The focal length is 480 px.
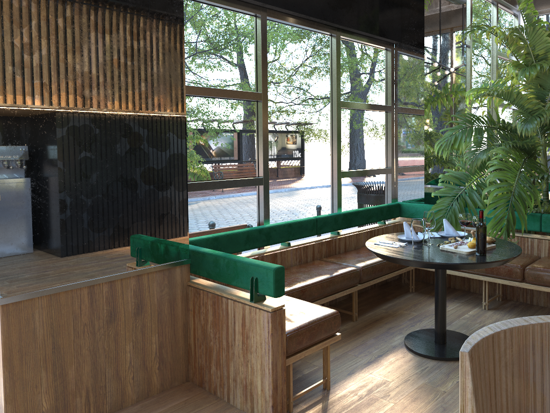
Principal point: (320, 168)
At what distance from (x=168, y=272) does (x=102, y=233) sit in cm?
49

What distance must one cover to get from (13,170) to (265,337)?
150 centimetres

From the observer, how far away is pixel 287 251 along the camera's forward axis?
4.01 m

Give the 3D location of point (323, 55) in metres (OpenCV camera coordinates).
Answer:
(0.03, -1.09, 4.59)

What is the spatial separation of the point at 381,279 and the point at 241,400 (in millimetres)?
1846

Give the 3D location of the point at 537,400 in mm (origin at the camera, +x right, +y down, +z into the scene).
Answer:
(441, 470, 966)

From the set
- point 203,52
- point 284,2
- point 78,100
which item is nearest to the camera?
point 78,100

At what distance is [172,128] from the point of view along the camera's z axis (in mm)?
2908

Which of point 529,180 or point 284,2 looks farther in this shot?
point 529,180

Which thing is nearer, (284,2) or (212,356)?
(212,356)

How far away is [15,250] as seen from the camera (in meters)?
2.30

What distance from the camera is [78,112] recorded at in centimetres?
250

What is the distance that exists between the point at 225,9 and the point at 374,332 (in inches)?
110

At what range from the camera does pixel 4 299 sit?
7.41 feet

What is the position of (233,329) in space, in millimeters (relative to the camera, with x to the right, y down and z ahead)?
(-490, 913, 2706)

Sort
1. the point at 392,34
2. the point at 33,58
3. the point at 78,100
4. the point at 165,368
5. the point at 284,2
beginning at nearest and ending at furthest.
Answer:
the point at 33,58, the point at 78,100, the point at 165,368, the point at 284,2, the point at 392,34

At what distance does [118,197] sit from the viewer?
2.67 metres

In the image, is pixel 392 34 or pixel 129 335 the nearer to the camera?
pixel 129 335

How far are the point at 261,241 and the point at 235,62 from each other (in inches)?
56.6

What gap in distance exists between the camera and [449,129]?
200 inches

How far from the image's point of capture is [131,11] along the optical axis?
106 inches

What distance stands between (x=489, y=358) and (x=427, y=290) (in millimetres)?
4137

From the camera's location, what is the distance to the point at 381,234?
199 inches
